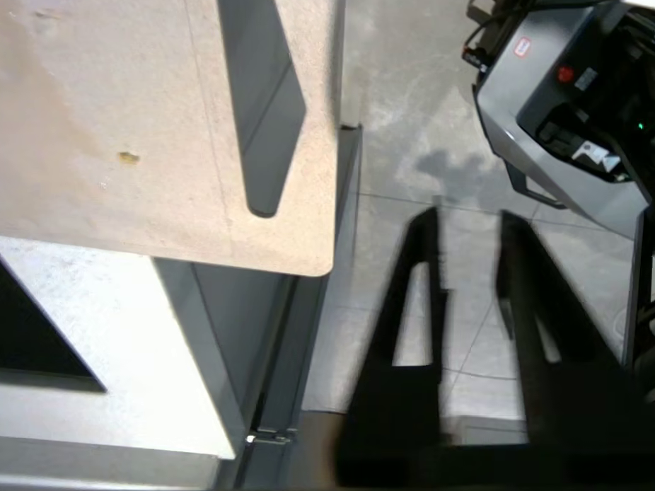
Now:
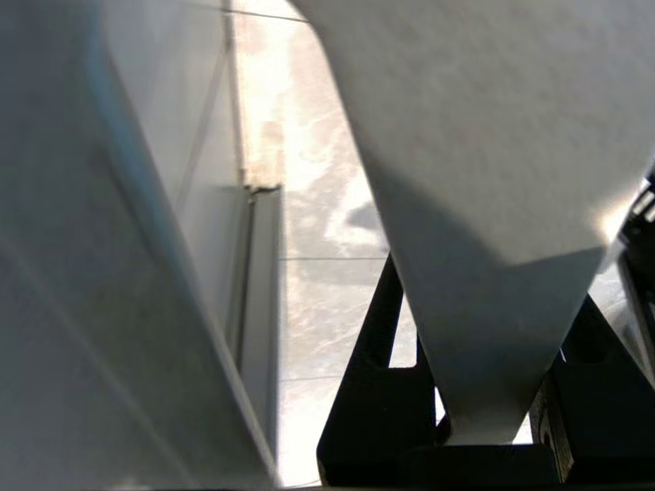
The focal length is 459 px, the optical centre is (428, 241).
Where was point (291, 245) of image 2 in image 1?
[365, 181]
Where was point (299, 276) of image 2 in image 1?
[369, 212]
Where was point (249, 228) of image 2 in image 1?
hidden
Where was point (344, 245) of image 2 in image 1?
[411, 189]
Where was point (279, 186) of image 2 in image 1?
[360, 126]
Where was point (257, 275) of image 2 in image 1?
hidden
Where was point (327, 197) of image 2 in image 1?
[400, 141]
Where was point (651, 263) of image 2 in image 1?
out of view
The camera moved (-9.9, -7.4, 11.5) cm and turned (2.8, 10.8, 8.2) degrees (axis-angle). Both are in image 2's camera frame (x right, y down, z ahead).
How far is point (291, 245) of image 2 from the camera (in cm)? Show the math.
Same point in image 1: (365, 181)
Lens distortion: small
With the camera's turn undone = (365, 181) rotated by (-2.8, -10.8, -8.2) degrees = (267, 218)
Parallax in y = 218 - 245 = -27 px
Pixels from centre = 218 - 241 = -23 px
Depth = (focal length * move down - pixels from centre * move ahead) / parallax = (459 * (-7.4) - (-23) * 11.5) / (-27) = (-3396.6 - (-264.5)) / (-27) = -3132.1 / (-27) = 116.0 cm
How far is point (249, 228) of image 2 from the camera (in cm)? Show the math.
Same point in image 1: hidden, so can't triangulate
Depth: about 94.1 cm
